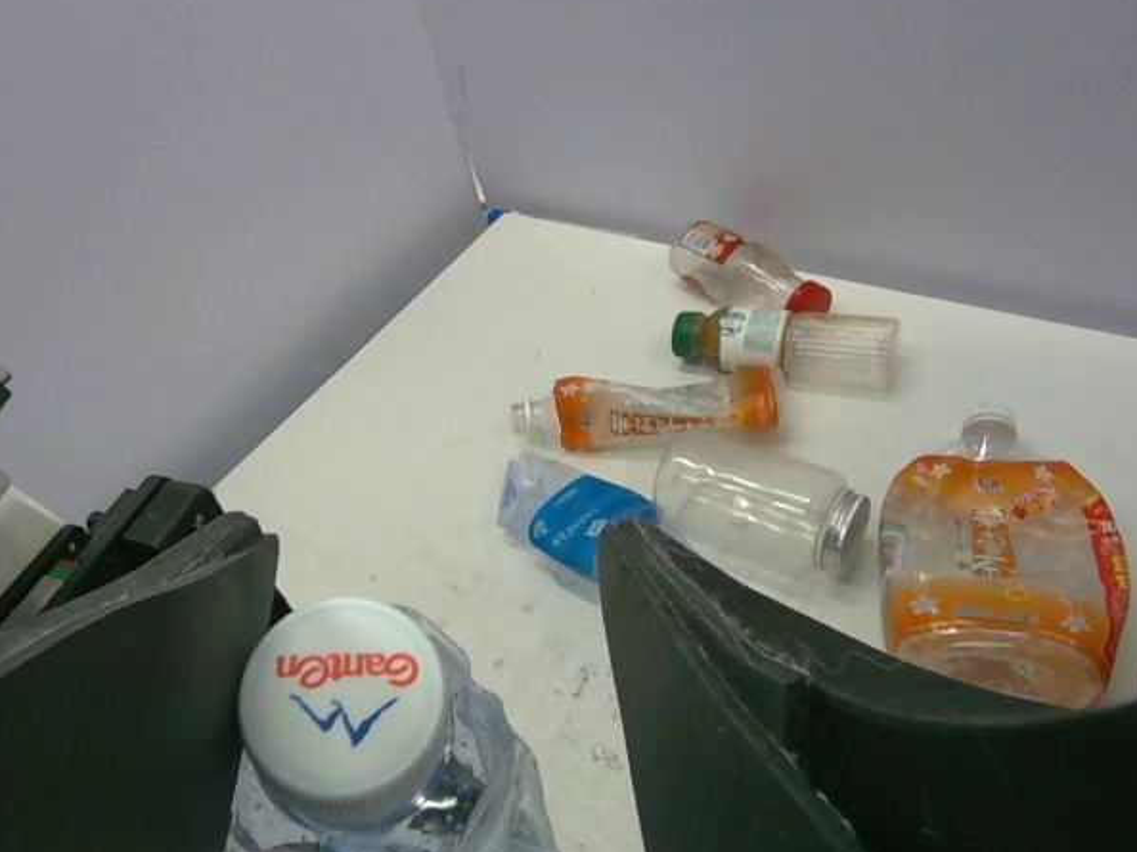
- Pick right or left: where is the crushed blue-labelled bottle at (561, 504) relative to the white bottle cap at (341, 695) in the photo?
A) right B) left
- A
- In this wrist-camera image, is the crushed blue-labelled bottle at (561, 504) closer to the camera than the white bottle cap at (341, 695) or farther from it?
A) farther B) closer
- A
- At a 7.2 cm opening, is the white bottle cap at (341, 695) narrow enough for the gripper fingers?
A) No B) Yes
- B
